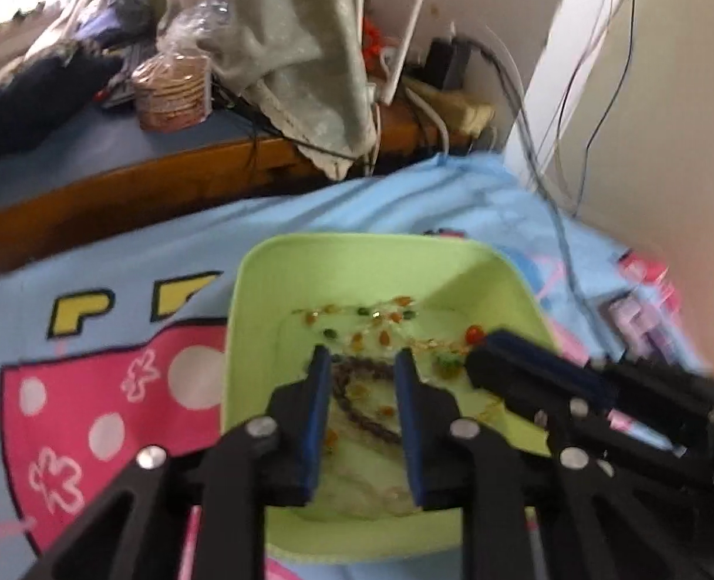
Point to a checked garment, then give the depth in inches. no checked garment in view
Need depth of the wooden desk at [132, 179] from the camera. about 10.4 inches
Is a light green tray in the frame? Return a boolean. true
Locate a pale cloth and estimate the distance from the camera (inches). [292, 40], 10.1 inches
